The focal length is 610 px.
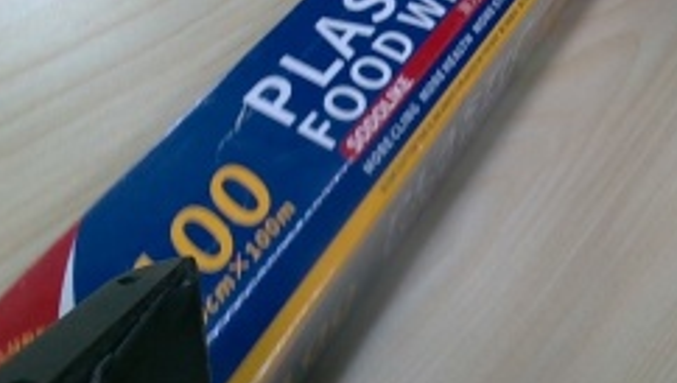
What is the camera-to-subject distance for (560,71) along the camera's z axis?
22.8 cm

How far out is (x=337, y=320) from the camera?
16.7 cm

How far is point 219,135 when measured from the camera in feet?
0.519

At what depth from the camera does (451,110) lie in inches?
6.69

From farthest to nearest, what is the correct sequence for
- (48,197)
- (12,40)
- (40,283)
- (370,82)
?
(12,40), (48,197), (370,82), (40,283)

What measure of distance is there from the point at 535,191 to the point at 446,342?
0.063 meters

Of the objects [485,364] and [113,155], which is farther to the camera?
[113,155]

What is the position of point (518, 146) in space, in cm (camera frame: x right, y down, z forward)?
(6.4, -1.6, 21.1)

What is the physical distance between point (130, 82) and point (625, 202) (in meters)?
0.172

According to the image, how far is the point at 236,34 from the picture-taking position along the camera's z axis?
226mm

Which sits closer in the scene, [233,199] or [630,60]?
[233,199]

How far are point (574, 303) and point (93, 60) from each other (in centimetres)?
17.7

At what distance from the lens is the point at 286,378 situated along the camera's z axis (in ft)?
0.487

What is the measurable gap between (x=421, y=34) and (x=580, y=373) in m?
0.111

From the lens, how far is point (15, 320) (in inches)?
4.92

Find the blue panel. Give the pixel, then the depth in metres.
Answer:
(381,104), 0.165 metres

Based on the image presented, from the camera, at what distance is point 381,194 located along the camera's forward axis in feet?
0.507

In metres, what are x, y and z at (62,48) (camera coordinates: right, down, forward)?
(-0.090, -0.047, 0.218)
